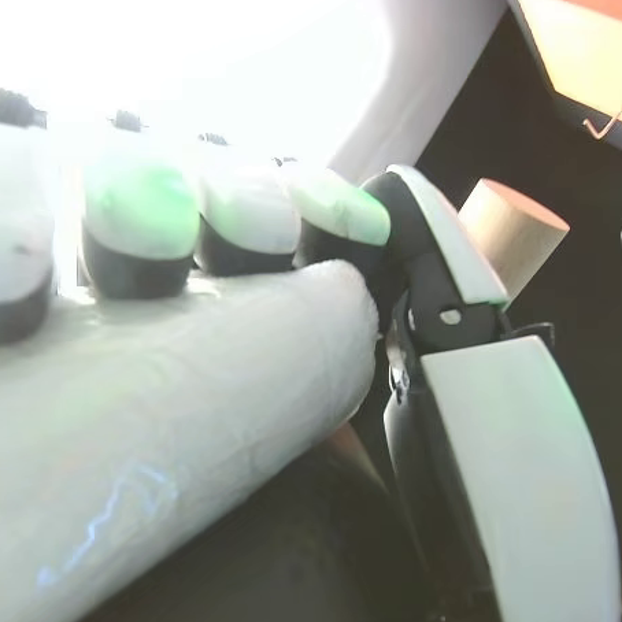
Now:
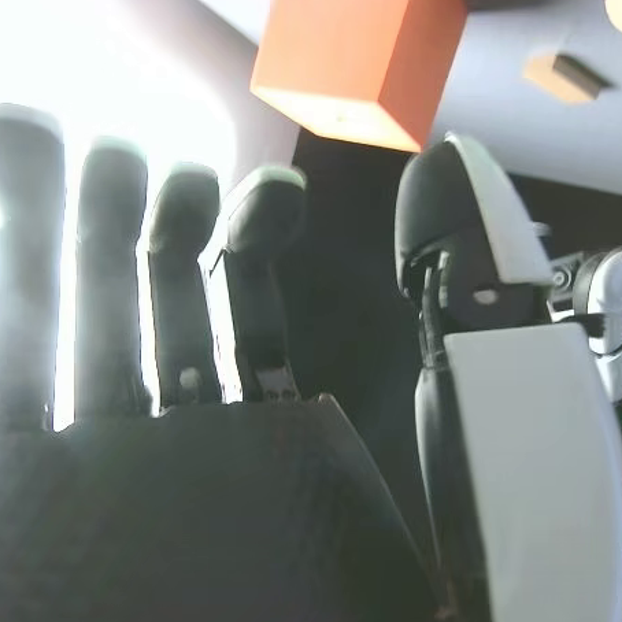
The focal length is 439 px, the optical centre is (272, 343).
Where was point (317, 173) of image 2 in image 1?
[477, 131]
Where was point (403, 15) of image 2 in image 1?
out of view
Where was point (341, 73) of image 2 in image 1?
out of view
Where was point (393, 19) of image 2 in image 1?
out of view
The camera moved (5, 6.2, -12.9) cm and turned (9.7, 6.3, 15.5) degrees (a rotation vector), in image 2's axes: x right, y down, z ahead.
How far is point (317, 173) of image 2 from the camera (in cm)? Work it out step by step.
Same point in image 1: (477, 131)
Lens distortion: too large to triangulate
Estimated depth: about 70.3 cm
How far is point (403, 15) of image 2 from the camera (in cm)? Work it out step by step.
Same point in image 1: out of view, so can't triangulate
Estimated depth: about 24.5 cm
